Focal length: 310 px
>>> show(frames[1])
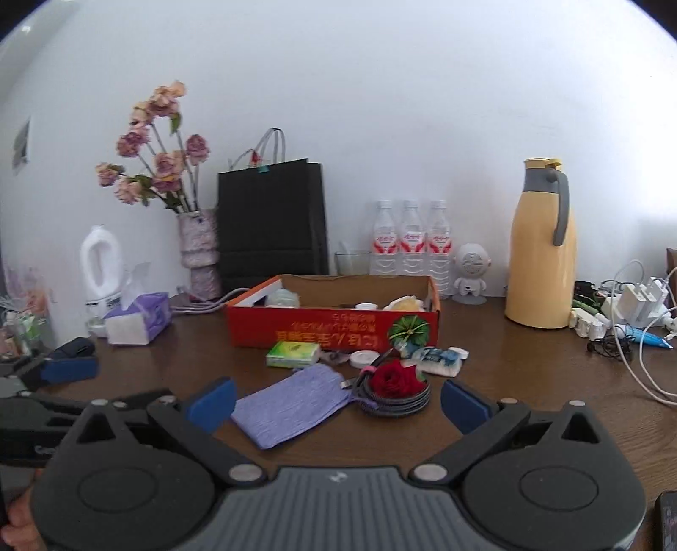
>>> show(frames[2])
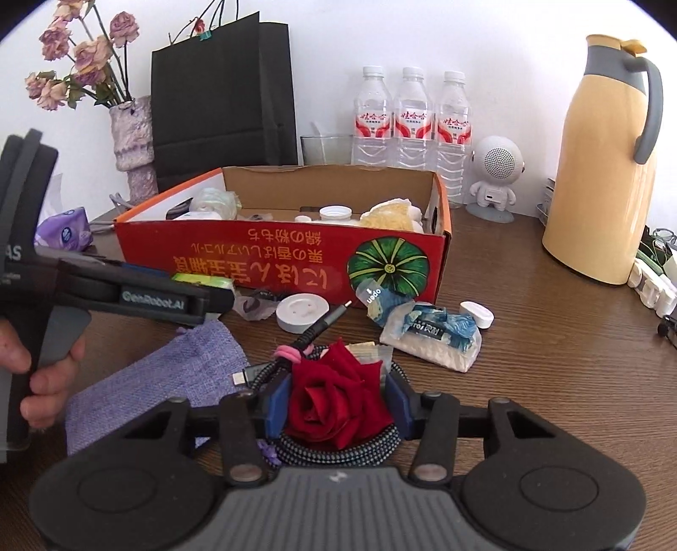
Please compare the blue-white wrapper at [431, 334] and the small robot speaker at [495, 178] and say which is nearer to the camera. the blue-white wrapper
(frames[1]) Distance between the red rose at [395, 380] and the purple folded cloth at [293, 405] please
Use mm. 115 mm
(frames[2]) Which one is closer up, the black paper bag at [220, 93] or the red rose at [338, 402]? the red rose
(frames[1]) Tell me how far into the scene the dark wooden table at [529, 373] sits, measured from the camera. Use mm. 363 mm
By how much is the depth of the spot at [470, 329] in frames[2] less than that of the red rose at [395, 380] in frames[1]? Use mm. 126 mm
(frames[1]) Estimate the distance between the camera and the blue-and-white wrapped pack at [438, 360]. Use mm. 391 mm
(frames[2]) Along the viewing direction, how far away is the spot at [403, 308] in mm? 213 mm
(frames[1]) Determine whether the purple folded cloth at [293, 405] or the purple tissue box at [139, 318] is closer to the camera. the purple folded cloth
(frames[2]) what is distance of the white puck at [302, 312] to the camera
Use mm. 234 mm
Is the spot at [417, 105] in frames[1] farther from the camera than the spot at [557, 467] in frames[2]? yes
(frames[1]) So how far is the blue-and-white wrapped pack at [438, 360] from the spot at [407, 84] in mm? 645 mm
